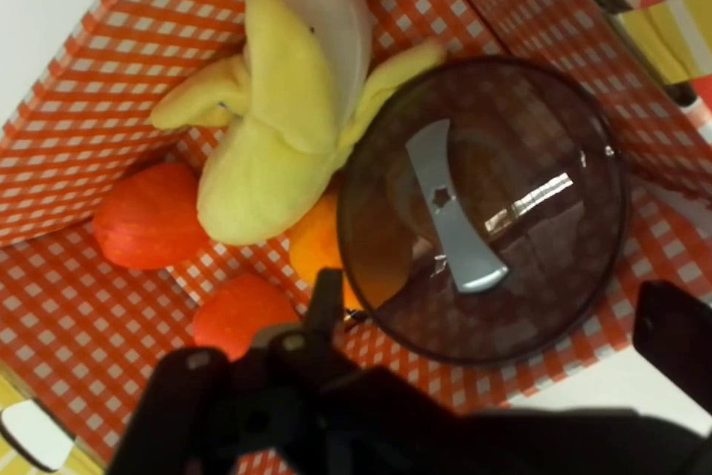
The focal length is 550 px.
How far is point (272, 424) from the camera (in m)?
0.116
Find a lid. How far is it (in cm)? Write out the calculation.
Position in the image: (484, 208)
Endpoints: (446, 361), (518, 60)
Apparent size = √((518 − 446)² + (361 − 60)²) = 309 px
Physical size ≈ 10.9 cm
Depth = focal length × physical size / apparent size = 550 × 10.9 / 309 = 19.4 cm
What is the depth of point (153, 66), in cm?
20.2
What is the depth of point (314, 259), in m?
0.234
